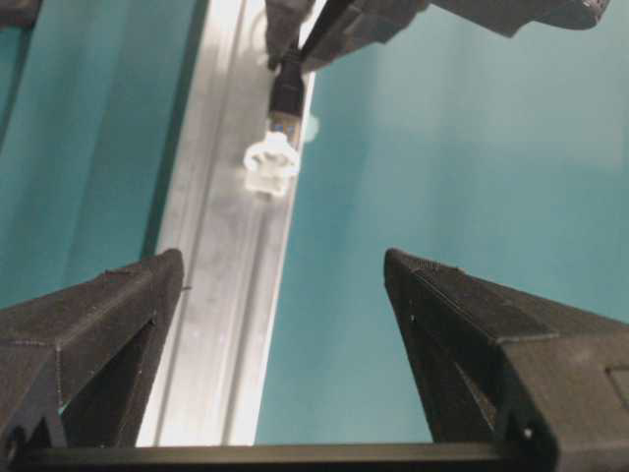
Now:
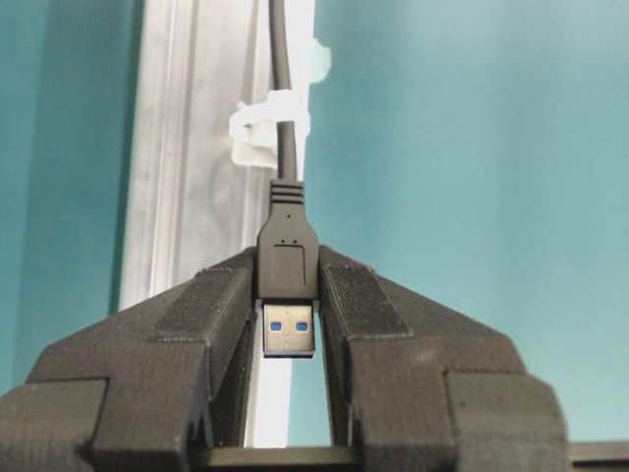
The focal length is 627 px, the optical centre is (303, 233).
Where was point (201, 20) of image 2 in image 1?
[233, 86]
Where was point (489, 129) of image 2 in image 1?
[430, 189]
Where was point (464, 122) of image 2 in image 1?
[412, 182]
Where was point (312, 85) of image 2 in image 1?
[305, 143]
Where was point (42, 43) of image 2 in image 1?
[110, 89]
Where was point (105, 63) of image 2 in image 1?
[155, 108]
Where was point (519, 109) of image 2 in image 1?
[452, 178]
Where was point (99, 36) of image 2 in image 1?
[153, 89]
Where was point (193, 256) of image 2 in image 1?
[209, 249]
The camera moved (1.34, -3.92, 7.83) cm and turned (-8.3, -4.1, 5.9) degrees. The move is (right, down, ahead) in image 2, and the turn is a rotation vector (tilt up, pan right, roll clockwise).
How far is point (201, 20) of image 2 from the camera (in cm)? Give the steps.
Same point in image 1: (233, 86)
Lens distortion: small
Corrected for the turn = (233, 86) rotated by (8.3, 4.1, -5.9) degrees = (256, -6)
Disparity in x = 256 - 201 = 55 px
Pixels from centre = 256 - 303 = -47 px
Depth = (focal length * move right - pixels from centre * move ahead) / disparity = (627 * 1.34 - (-47) * 7.83) / 55 = (840.18 - (-368.01)) / 55 = 1208.19 / 55 = 22.0 cm
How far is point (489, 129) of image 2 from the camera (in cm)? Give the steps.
Same point in image 1: (430, 189)
Lens distortion: small
Corrected for the turn = (430, 189) rotated by (8.3, 4.1, -5.9) degrees = (471, 79)
Disparity in y = 79 - 129 = -50 px
Pixels from centre = 79 - 233 = -154 px
Depth = (focal length * move down - pixels from centre * move ahead) / disparity = (627 * (-3.92) - (-154) * 7.83) / (-50) = (-2457.84 - (-1205.82)) / (-50) = -1252.02 / (-50) = 25.0 cm
